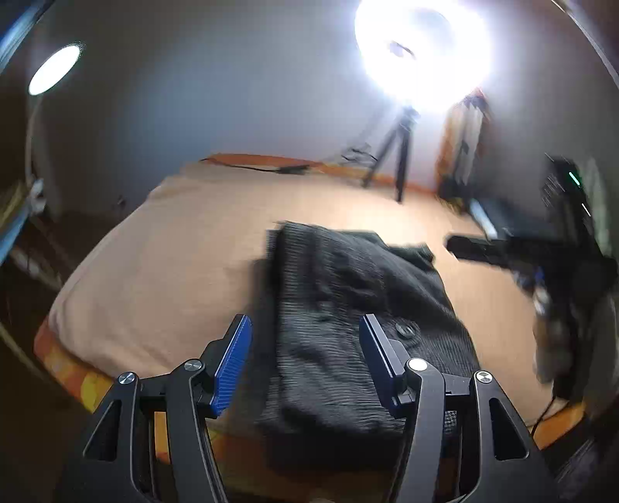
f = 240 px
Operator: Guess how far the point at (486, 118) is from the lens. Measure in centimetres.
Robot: Depth: 34.6 centimetres.
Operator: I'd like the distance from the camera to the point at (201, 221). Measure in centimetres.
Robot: Approximately 31.8 centimetres.
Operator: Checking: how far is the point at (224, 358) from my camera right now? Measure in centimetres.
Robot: Roughly 7.9 centimetres from the viewpoint.
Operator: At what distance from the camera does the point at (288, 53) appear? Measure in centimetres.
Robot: About 37.4 centimetres from the camera.
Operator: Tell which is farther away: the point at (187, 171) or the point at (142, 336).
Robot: The point at (187, 171) is the more distant one.
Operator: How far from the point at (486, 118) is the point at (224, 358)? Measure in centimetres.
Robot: Approximately 61.0 centimetres.
